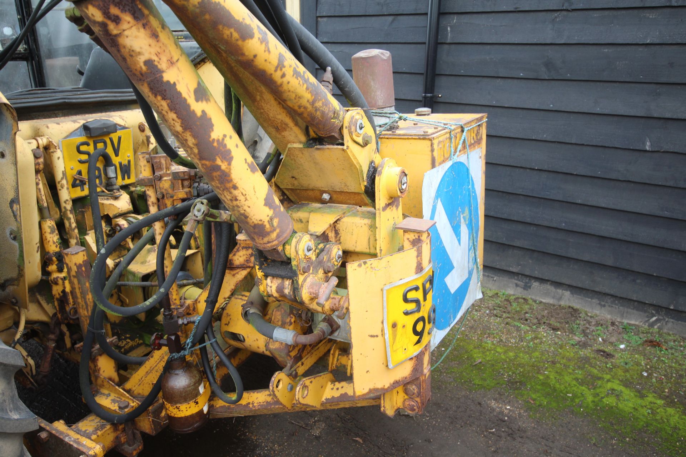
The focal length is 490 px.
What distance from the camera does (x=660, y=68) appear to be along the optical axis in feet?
10.1

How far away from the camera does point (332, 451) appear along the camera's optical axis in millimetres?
2447

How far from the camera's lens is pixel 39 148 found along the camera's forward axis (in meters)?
2.07

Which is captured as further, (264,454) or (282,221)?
(264,454)

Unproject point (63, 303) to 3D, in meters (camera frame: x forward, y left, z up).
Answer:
(2.08, 1.18, -0.32)

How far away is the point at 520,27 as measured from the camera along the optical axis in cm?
349

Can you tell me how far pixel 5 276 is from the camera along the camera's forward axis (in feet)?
6.16

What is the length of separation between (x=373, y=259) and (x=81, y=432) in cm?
131

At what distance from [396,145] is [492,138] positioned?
214 cm

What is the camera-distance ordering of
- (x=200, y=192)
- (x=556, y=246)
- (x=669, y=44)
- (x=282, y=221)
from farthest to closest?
1. (x=556, y=246)
2. (x=669, y=44)
3. (x=200, y=192)
4. (x=282, y=221)

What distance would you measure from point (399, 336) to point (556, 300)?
2.62m

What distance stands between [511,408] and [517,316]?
3.64 ft

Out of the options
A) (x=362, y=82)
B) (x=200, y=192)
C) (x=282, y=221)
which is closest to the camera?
(x=282, y=221)

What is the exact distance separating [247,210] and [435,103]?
3.01 meters

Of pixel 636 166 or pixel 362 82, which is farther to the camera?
pixel 636 166

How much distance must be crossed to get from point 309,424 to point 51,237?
61.6 inches

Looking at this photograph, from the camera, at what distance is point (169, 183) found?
192 cm

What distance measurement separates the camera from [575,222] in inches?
142

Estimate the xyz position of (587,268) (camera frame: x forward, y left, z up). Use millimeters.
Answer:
(3672, -1827, -298)

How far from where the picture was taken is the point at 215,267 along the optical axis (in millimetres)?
1838

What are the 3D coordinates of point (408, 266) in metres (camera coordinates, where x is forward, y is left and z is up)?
(1.67, -0.22, -0.13)

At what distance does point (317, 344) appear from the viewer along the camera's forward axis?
2.24m

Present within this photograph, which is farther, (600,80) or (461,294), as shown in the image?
(600,80)
